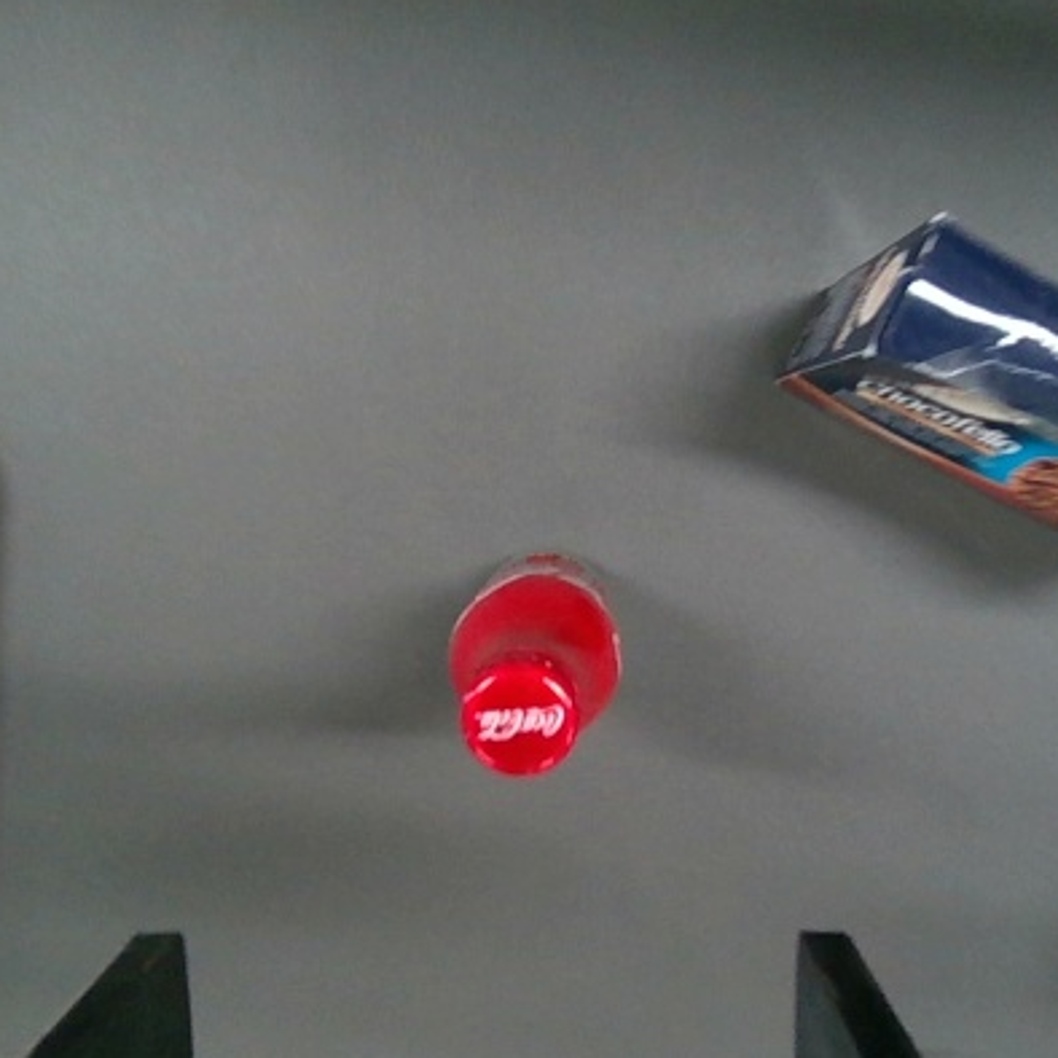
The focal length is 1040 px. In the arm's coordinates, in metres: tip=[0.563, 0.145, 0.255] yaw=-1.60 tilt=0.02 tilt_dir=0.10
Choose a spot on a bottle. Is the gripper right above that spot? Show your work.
Bottle: at (538, 664)
Spot straight below the gripper: (509, 782)
Error right in the picture ≈ 0.007 m
Error up in the picture ≈ 0.027 m
Picture right, in the arm's axes = (cos(yaw), sin(yaw)) = (cos(-1.60), sin(-1.60)) = (-0.029, -1.000)
Picture up, in the arm's axes = (-sin(yaw), cos(yaw)) = (1.000, -0.029)
Move = error right × picture right + error up × picture up = 0.007 × (-0.029, -1.000) + 0.027 × (1.000, -0.029) = (0.027, -0.008) m
Target = tip + move = (0.563, 0.145) + (0.027, -0.008) = (0.590, 0.137) m
Length of the move = √(0.027² + (-0.008)²) = 0.028 m
Lined up (within 0.02 m)? 0.028 ≥ 0.02, so no
